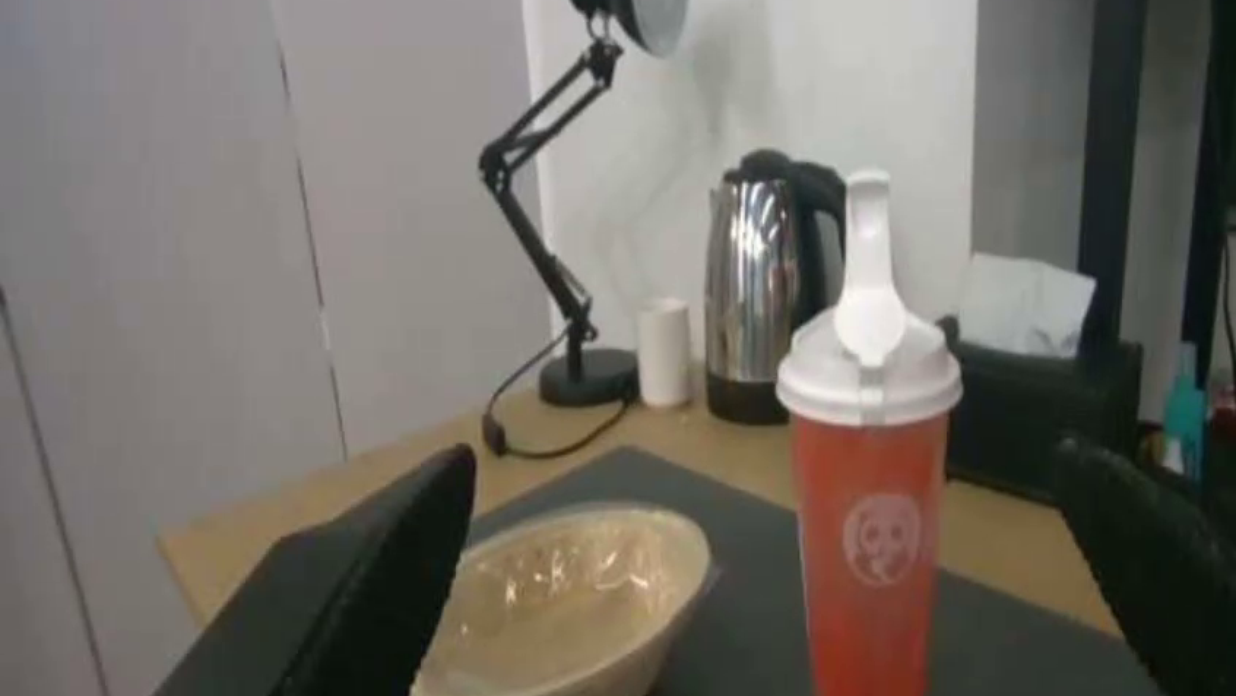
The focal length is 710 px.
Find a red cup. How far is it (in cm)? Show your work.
Pixel: (870, 477)
Endpoints: (807, 611), (931, 611)
Span in the image = 931 - 807 = 124 px
True span ≈ 6.2 cm
Depth = focal length · true span / span in the image = 710 · 6.2 / 124 = 35.5 cm
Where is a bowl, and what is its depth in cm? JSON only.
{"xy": [567, 609], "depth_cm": 49.3}
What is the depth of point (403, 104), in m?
1.25
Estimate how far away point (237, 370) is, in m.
1.19
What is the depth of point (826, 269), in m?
0.88
